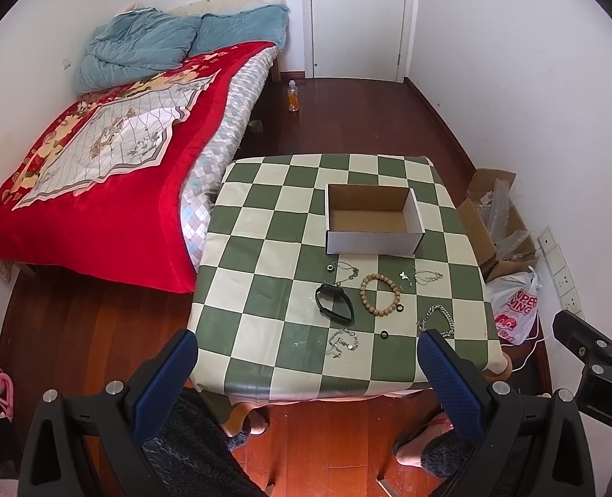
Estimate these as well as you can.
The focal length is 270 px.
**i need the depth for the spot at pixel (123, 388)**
roughly 63 mm

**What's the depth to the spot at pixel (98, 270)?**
roughly 719 mm

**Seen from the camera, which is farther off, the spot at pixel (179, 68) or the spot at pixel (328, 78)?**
the spot at pixel (328, 78)

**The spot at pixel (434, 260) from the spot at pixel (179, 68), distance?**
roughly 1891 mm

